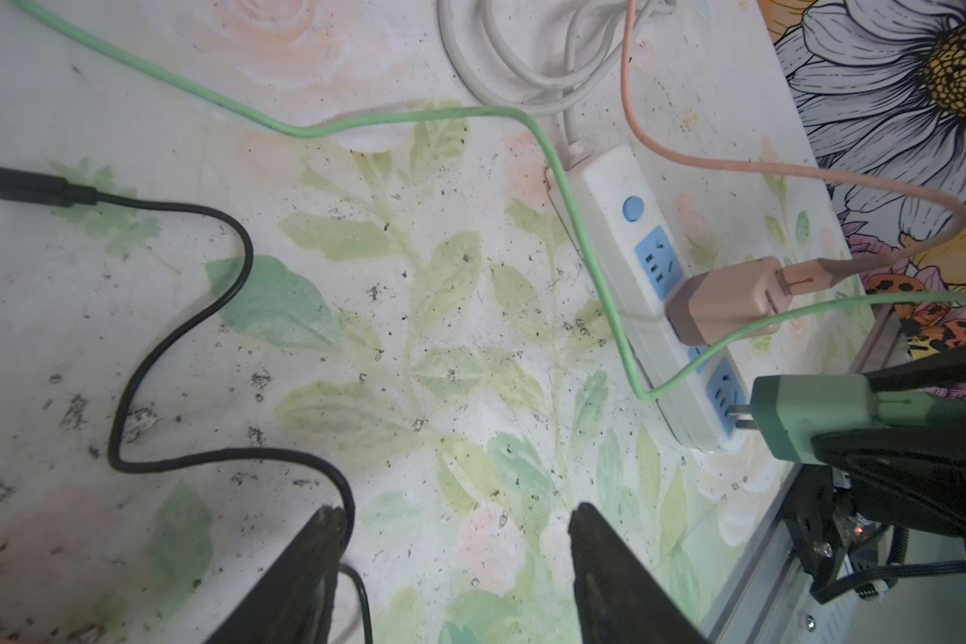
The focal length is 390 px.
Prompt: how far do I still have to push forward to be even with the white power strip seen at 604,180
Response: Approximately 16 cm.

Prompt: Would you say the white power strip seen at 604,180 is left or right of the gripper?
Response: Pretty sure it's right.

Prompt: vertical gripper-frame offset to the white power strip seen at 604,180?
Response: About 5 cm up.

